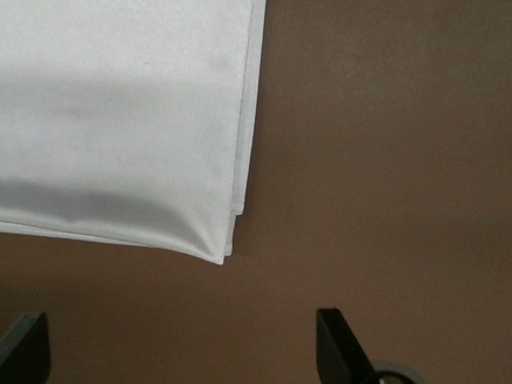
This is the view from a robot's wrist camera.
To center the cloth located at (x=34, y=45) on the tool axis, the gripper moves 135 mm to the left and 122 mm up.
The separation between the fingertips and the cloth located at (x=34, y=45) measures 291 mm.
